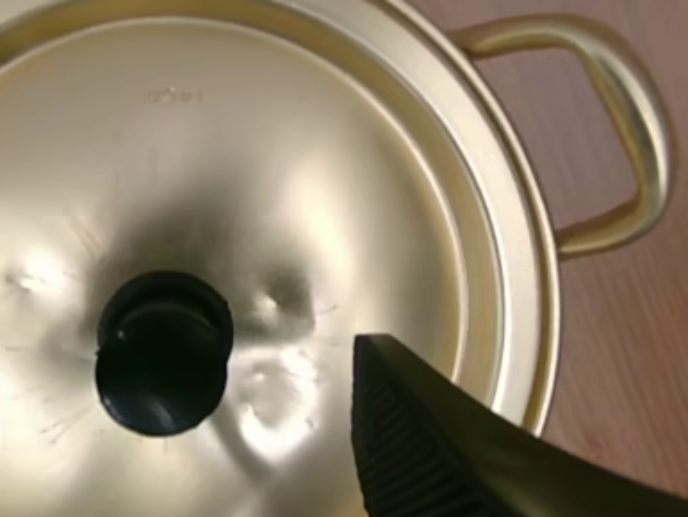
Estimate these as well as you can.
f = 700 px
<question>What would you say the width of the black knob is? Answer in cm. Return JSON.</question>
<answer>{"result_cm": 2.4}</answer>
